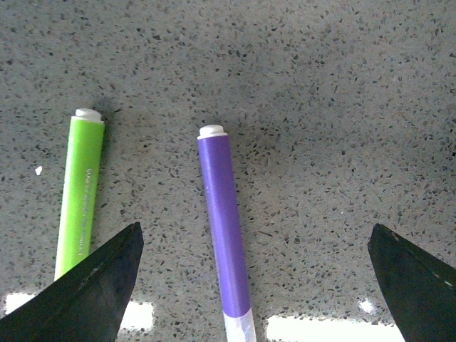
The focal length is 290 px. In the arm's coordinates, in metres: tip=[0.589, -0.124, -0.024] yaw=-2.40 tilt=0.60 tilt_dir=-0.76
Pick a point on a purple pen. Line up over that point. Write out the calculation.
Purple pen: at (212, 139)
Where the gripper would land: (247, 222)
Gap right in the picture ≈ -0.018 m
Gap up in the picture ≈ 0.040 m
Picture right, in the arm's axes = (cos(yaw), sin(yaw)) = (cos(-2.40), sin(-2.40)) = (-0.737, -0.675)
Picture up, in the arm's axes = (-sin(yaw), cos(yaw)) = (0.675, -0.737)
Move = gap right * picture right + gap up * picture up = -0.018 * (-0.737, -0.675) + 0.040 * (0.675, -0.737) = (0.040, -0.017) m
Target = tip + move = (0.589, -0.124) + (0.040, -0.017) = (0.629, -0.141) m
Distance to move = sqrt(0.040^2 + (-0.017)^2) = 0.043 m
Lined up already (within 0.02 m)? 0.043 >= 0.02, so no
